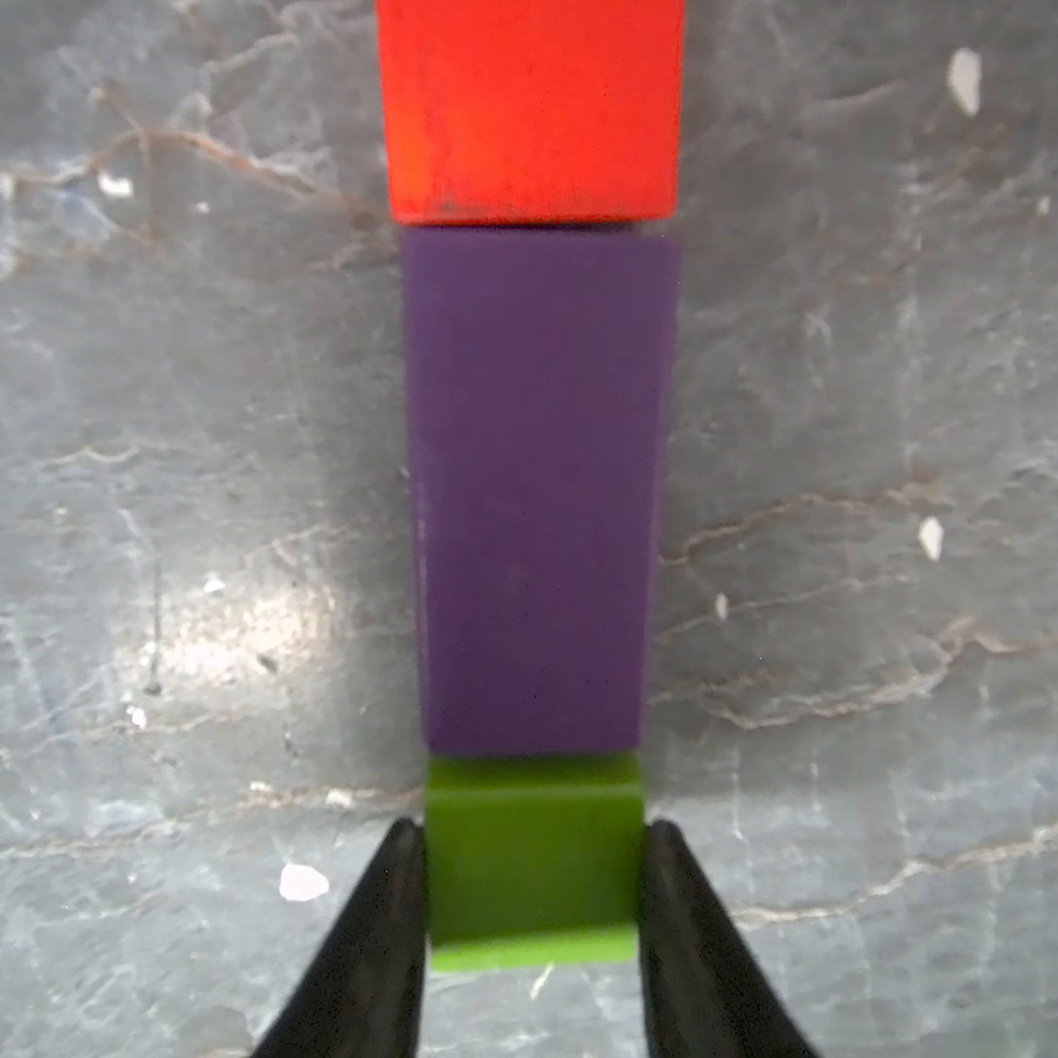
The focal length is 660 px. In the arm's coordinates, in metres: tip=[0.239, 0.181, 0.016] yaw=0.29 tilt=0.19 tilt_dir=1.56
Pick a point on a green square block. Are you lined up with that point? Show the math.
Green square block: pixel (530, 890)
Spot straight below the gripper: (552, 848)
Offset right in the image ≈ -0.003 m
Offset up in the image ≈ 0.003 m
Image right, in the arm's axes = (cos(yaw), sin(yaw)) = (cos(0.29), sin(0.29)) = (0.958, 0.286)
Image up, in the arm's axes = (-sin(yaw), cos(yaw)) = (-0.286, 0.958)
Move = offset right × image right + offset up × image up = -0.003 × (0.958, 0.286) + 0.003 × (-0.286, 0.958) = (-0.004, 0.002) m
Goal = tip + move = (0.239, 0.181) + (-0.004, 0.002) = (0.235, 0.183) m
Distance to move = √((-0.004)² + 0.002²) = 0.004 m
Lined up (within 0.02 m)? 0.004 < 0.02, so yes
